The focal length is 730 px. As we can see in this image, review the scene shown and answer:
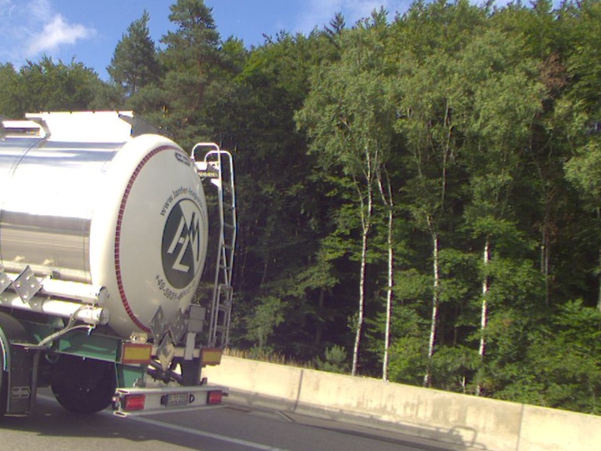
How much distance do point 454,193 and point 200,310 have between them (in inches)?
1075

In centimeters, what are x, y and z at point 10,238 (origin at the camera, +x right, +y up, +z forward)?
(-321, -11, 768)

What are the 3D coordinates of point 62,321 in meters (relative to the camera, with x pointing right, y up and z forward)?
(-2.67, -1.02, 7.82)

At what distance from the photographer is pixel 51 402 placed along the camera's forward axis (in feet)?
23.0

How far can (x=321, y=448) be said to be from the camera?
9.78 metres

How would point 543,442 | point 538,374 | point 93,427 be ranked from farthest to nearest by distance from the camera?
point 538,374, point 543,442, point 93,427

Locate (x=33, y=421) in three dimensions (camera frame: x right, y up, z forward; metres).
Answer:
(-2.75, -1.94, 7.06)

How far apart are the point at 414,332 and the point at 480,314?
16.4ft

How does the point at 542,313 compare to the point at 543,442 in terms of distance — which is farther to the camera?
the point at 542,313

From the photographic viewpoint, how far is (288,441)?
32.6ft

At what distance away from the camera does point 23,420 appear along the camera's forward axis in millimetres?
7099

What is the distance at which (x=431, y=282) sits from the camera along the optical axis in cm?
3739

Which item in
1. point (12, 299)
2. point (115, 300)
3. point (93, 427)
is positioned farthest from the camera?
point (93, 427)

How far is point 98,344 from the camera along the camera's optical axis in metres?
7.54

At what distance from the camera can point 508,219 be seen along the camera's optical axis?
31816mm

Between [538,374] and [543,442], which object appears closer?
[543,442]

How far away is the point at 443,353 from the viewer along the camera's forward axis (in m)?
36.0

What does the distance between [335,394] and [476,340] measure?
24810mm

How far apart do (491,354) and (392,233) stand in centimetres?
708

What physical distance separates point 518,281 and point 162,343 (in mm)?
24023

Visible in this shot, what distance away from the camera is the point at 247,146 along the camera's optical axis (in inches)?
349

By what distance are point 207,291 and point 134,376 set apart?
2059 millimetres
